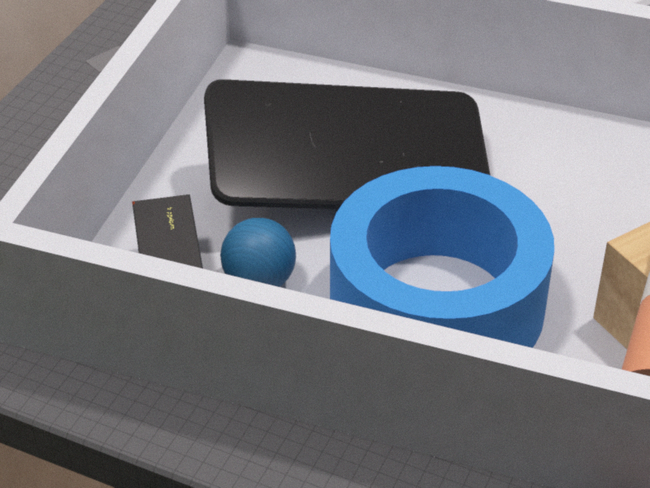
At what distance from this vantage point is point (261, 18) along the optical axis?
891mm

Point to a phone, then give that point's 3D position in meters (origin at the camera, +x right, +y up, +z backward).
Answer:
[330,139], at (0.003, 0.058, -0.773)

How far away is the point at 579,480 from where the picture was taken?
638 millimetres

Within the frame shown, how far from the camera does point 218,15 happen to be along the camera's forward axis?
2.889ft

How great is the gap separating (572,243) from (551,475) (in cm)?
16.6

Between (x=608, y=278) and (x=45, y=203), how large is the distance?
0.938 feet

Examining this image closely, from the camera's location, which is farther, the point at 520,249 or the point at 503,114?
the point at 503,114

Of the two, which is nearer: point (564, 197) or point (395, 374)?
point (395, 374)

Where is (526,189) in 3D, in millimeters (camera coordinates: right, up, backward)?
(116, 31, -799)

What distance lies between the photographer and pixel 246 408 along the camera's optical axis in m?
0.68

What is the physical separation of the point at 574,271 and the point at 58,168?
0.28 meters

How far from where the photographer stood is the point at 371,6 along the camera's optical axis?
2.810 feet

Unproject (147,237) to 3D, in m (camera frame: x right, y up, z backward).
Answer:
(-0.092, 0.003, -0.718)

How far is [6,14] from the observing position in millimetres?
1023

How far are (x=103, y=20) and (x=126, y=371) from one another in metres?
0.32

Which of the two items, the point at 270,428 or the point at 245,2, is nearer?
the point at 270,428

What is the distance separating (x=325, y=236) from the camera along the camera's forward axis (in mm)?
770

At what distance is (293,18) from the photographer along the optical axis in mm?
882
